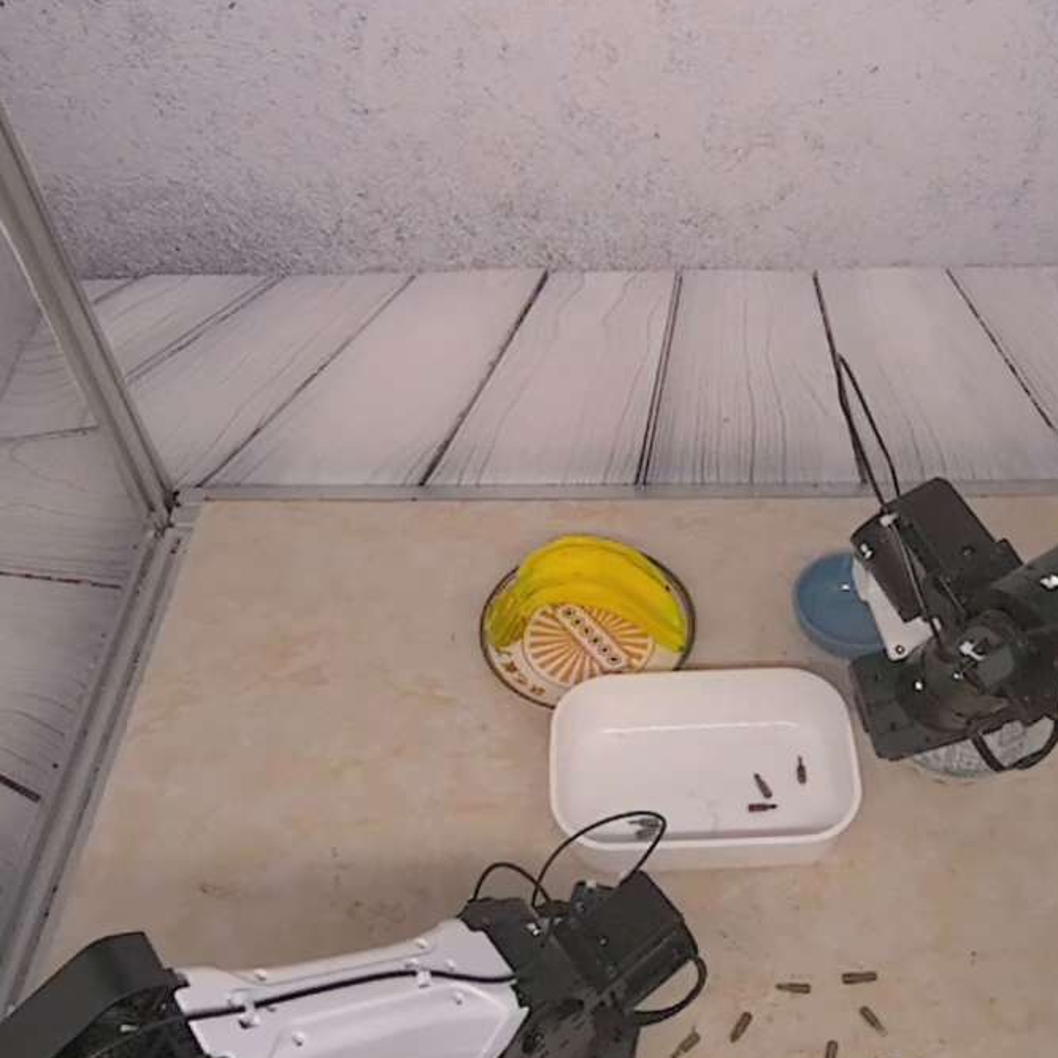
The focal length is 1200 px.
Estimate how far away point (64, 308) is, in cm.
106.7
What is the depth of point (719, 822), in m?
0.985
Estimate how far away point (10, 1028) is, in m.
0.464
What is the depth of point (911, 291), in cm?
109.6
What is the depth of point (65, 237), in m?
1.041
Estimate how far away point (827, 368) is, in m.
1.157
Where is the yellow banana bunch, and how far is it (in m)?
(573, 570), 1.093 m
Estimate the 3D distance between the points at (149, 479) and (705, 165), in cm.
65.3
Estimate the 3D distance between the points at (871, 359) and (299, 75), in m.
0.561
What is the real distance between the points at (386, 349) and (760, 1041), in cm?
70.0
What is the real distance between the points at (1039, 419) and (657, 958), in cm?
74.3
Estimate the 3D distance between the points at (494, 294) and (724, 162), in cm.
24.3
